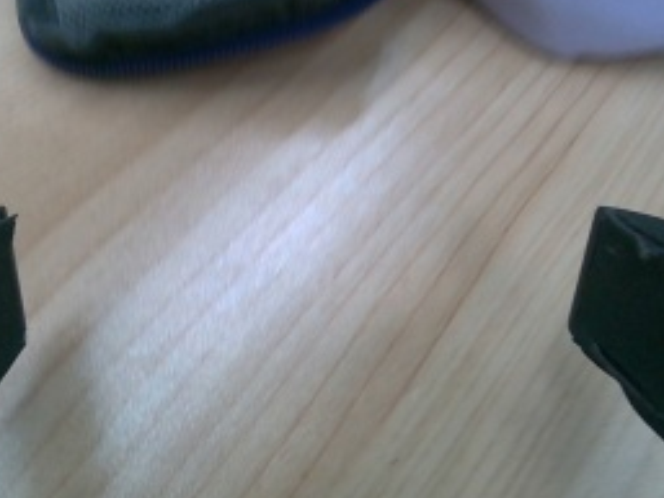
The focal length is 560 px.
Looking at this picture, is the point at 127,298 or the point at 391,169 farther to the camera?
the point at 391,169

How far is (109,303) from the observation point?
10.9 cm

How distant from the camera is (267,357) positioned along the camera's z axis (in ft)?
0.357

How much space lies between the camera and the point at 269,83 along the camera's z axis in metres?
0.138

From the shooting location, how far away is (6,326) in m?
0.080

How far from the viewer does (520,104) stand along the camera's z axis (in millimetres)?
146

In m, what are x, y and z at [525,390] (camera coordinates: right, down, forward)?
(0.036, 0.027, 0.113)

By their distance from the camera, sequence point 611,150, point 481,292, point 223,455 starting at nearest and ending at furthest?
point 223,455 → point 481,292 → point 611,150

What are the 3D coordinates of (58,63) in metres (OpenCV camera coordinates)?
(-0.066, -0.045, 0.127)

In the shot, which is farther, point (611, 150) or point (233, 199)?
point (611, 150)

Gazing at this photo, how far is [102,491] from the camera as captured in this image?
94 millimetres

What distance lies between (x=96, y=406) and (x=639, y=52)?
0.506ft

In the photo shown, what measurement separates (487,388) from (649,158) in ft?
0.241

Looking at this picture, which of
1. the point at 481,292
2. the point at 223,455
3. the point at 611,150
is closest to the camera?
the point at 223,455

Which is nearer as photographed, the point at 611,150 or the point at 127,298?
the point at 127,298

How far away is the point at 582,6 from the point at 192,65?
0.096 m

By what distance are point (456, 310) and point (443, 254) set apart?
0.013 metres

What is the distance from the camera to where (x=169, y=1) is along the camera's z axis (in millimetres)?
120

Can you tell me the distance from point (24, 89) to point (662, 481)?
0.158 m

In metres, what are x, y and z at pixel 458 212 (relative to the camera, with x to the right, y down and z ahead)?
(0.028, -0.008, 0.129)

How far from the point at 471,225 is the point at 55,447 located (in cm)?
9.5

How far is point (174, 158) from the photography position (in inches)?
4.92

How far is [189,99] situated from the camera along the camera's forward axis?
13.3 centimetres
